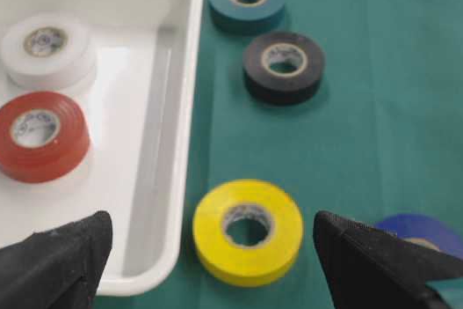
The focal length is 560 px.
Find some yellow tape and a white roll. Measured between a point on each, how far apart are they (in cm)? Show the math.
Yellow tape: at (258, 264), depth ≈ 36.7 cm
White roll: at (47, 50), depth ≈ 47.0 cm
Gap across the image ≈ 23.8 cm
Depth gap = 47.0 - 36.7 = 10.3 cm
Total distance = √(gap across the image² + depth gap²) = √(23.8² + 10.3²) = 25.9 cm
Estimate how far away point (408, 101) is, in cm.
45.9
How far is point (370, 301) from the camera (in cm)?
12.5
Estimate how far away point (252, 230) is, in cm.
39.8
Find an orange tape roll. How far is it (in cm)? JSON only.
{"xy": [37, 136], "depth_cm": 44.0}
